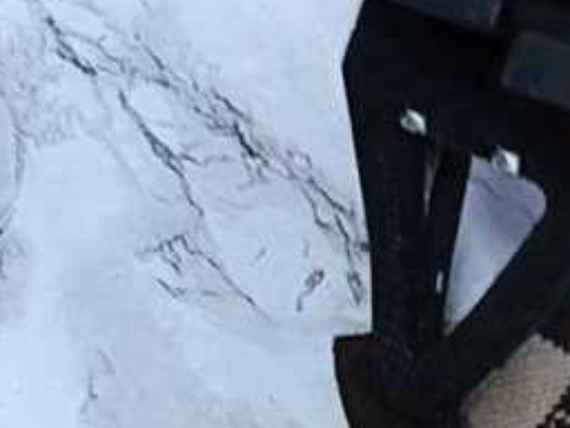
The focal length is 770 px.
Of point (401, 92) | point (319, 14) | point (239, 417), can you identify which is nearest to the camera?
point (401, 92)

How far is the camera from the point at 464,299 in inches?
7.49

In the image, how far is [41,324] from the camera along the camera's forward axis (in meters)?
0.178

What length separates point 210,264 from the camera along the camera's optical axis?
19.0 cm

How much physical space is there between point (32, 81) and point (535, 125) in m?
0.150

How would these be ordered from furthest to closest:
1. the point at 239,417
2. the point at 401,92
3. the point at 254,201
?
1. the point at 254,201
2. the point at 239,417
3. the point at 401,92

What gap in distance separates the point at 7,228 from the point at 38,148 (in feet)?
0.085

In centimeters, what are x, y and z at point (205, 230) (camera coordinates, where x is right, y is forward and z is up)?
(-2.0, 19.5, -0.4)

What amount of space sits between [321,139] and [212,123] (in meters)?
0.031

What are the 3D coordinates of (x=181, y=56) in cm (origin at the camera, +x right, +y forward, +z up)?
(-3.1, 22.3, 4.6)

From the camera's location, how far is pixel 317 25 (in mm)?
234

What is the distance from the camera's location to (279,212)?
0.199 metres

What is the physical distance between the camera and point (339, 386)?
17.5cm

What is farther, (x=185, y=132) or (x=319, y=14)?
(x=319, y=14)

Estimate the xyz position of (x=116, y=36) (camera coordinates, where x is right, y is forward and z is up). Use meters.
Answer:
(-0.051, 0.226, 0.054)

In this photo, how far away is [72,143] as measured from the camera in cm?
20.5

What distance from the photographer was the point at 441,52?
0.443ft

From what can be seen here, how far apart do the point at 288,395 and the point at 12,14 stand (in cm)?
14.7

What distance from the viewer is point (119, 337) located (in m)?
0.179

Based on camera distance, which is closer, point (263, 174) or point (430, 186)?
point (430, 186)

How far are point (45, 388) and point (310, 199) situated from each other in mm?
82

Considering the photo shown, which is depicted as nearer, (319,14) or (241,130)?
(241,130)

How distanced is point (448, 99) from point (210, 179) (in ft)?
0.275
